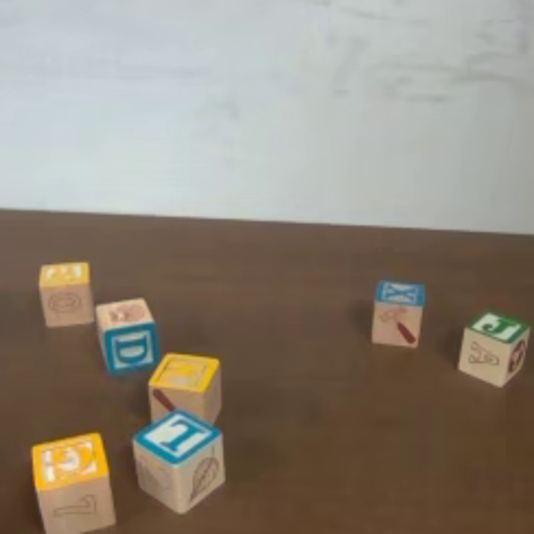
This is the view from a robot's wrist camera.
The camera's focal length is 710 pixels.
[request] Please tell me how long the wooden cube @ (x=71, y=460) is. Measure in centimetres. Leave out the unit.
[reply] 4.0
[request] What would you say the width of the wooden cube @ (x=71, y=460) is? Measure in centimetres. Leave out the unit.
[reply] 2.8
[request] How far away does the wooden cube @ (x=71, y=460) sit from the point where this was shot? Measure in centimetres. Leave out the unit.
[reply] 31.3
